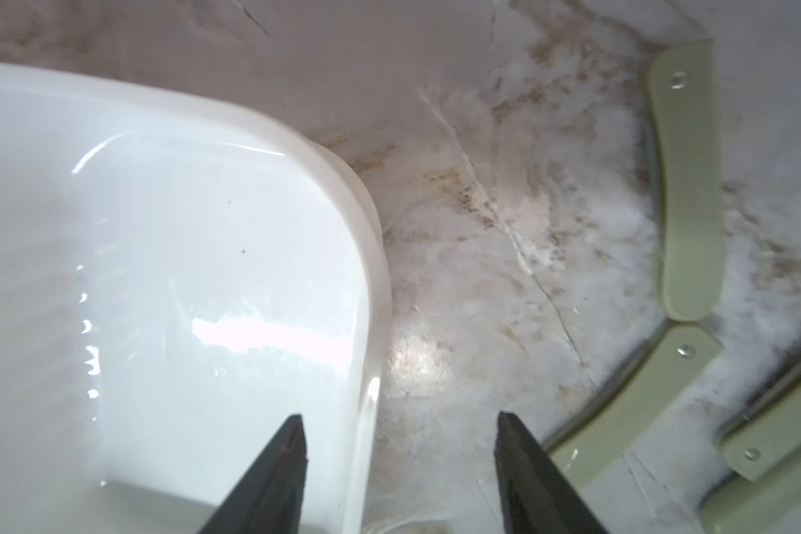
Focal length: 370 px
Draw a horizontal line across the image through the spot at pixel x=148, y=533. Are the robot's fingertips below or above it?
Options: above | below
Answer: above
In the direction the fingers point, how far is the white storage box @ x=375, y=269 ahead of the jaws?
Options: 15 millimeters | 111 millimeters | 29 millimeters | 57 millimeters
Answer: 15 millimeters
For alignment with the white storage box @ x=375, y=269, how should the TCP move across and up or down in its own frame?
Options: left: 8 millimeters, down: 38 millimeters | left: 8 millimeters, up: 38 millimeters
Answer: left: 8 millimeters, up: 38 millimeters
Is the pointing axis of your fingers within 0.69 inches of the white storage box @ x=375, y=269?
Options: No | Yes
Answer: No
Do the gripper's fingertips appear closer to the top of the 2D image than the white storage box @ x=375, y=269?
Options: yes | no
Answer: no
